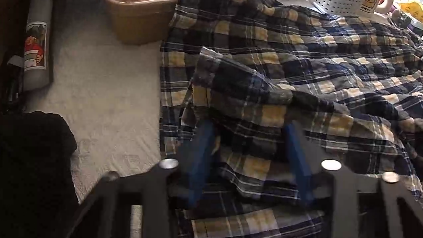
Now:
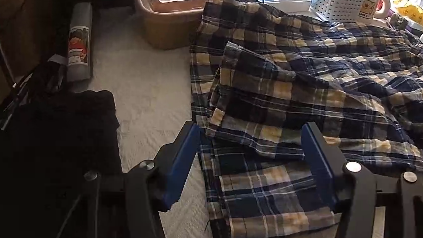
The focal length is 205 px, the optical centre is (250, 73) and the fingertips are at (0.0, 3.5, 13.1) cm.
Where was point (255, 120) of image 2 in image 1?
[238, 150]
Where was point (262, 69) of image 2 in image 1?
[248, 90]
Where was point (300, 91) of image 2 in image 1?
[296, 115]
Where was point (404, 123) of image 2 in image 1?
[410, 152]
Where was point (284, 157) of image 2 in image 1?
[271, 199]
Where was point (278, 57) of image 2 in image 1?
[269, 57]
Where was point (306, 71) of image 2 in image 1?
[302, 77]
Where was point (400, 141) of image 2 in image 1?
[408, 173]
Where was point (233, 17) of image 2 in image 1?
[216, 7]
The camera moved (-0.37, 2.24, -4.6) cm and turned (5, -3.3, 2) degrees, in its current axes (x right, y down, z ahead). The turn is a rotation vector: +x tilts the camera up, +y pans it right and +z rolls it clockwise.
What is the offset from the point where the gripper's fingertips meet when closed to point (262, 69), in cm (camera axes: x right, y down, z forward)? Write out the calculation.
In image 1: (248, 90)
Lens distortion: small
Corrected for the turn = (248, 90) rotated by (-5, 3.3, -2) degrees = (261, 108)
Shift in y = 108 - 69 = 39 px
Pixels from centre = 108 - 73 = 35 px
Depth = (focal length · move down - pixels from centre · move ahead) / shift = (205 · 2.24 - 35 · (-4.6)) / 39 = (459.2 - (-161)) / 39 = 620.2 / 39 = 15.9 cm
Right of the camera = (x - centre x) · depth / focal length = (262 - 250) · 15.9 / 205 = 0.9 cm
Down from the camera = (y - centre y) · depth / focal length = (69 - 73) · 15.9 / 205 = -0.3 cm
From the fingertips = (right, down, depth) - fingertips = (0.9, -0.3, 15.9) - (0.0, 3.5, 13.1) = (0.9, -3.8, 2.8) cm
Is that point where the fingertips would close? no
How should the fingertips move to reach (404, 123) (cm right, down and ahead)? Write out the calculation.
In image 1: (410, 152)
Lens distortion: too large to triangulate
Estimated depth ≈ 15.9 cm
Right of the camera ≈ 15.6 cm
Down from the camera ≈ 5.0 cm
From the fingertips = (right, down, depth) - fingertips = (15.6, 5.0, 15.9) - (0.0, 3.5, 13.1) = (15.6, 1.5, 2.8) cm
Is that point where the fingertips would close? no
